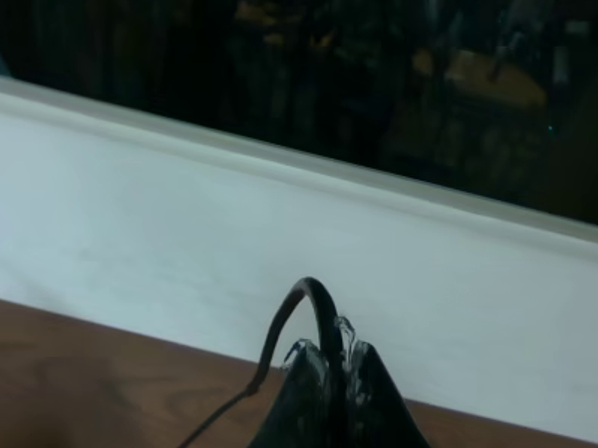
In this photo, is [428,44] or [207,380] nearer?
[428,44]

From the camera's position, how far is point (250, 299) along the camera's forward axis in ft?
2.453

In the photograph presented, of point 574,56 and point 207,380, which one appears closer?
point 574,56

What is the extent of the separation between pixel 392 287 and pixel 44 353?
0.544 meters

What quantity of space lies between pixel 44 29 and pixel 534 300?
77.8 cm

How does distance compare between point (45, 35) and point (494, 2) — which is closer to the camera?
point (494, 2)

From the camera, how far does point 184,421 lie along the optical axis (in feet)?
2.360

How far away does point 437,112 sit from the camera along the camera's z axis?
652mm

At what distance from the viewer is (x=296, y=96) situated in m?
0.673

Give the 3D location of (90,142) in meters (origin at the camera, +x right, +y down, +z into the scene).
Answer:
(-0.271, -0.107, 0.647)

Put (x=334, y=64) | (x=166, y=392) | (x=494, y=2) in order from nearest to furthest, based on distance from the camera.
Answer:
(x=494, y=2)
(x=334, y=64)
(x=166, y=392)

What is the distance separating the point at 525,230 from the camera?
2.000 feet

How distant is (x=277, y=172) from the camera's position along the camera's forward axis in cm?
62.7

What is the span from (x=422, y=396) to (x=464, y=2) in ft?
1.986

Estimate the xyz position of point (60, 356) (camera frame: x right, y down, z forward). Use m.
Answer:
(-0.368, 0.205, 0.775)

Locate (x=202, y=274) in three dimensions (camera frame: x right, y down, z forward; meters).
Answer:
(-0.142, 0.074, 0.735)

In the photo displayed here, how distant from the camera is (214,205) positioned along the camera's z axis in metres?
0.667

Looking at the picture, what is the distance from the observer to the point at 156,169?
2.137 ft

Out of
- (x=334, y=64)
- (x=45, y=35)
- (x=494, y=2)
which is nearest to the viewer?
(x=494, y=2)

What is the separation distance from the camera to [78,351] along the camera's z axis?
30.91 inches

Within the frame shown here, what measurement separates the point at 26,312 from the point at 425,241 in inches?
26.02

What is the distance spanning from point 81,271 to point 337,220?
0.415 meters

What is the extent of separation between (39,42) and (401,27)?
0.499 meters
